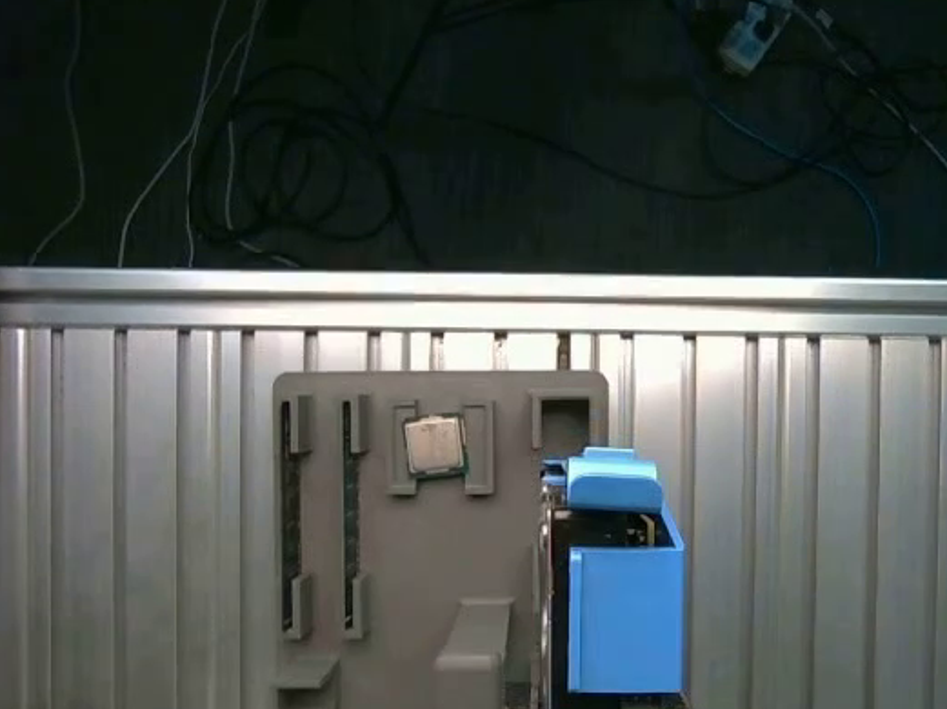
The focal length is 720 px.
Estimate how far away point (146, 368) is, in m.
0.450
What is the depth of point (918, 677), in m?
0.462
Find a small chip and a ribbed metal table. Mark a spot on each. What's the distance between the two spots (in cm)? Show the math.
Small chip: pixel (435, 448), depth ≈ 43.4 cm
Ribbed metal table: pixel (887, 593), depth ≈ 46.2 cm
Difference in the image plane ≈ 30.2 cm
Depth difference = 46.2 − 43.4 = 2.8 cm
Distance = √(difference in the image plane² + depth difference²) = √(30.2² + 2.8²) = 30.3 cm
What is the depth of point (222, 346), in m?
0.450
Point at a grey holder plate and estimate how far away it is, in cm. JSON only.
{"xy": [417, 573], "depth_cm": 44.7}
